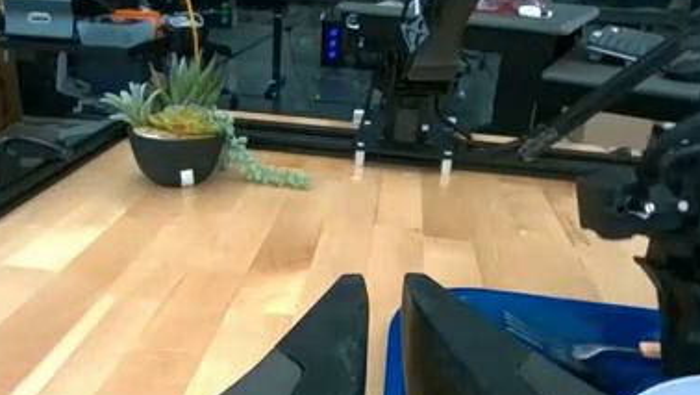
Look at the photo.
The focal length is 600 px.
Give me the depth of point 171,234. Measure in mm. 544 millimeters.
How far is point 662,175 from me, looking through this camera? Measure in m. 0.341 meters from the camera.
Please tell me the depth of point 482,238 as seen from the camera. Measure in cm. That's 59.3 centimeters.
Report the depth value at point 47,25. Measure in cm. 188.6 centimeters.
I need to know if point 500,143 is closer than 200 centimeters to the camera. yes
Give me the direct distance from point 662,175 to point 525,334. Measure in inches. Straight line: 5.9 inches.
